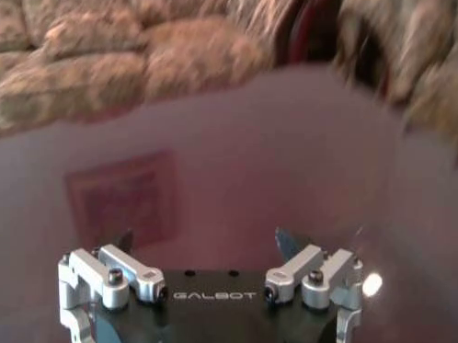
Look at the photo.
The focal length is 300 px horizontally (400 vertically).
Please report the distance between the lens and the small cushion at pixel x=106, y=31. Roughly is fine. approx. 1.3 meters
